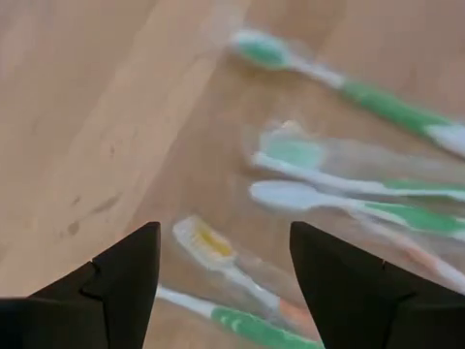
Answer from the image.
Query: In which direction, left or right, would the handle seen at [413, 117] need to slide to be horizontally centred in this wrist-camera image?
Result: left
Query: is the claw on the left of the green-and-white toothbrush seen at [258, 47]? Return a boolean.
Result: true
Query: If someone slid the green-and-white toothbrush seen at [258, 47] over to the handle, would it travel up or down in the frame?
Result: down
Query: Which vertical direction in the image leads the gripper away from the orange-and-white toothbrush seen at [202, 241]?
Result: up
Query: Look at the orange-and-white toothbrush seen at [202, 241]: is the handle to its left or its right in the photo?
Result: right
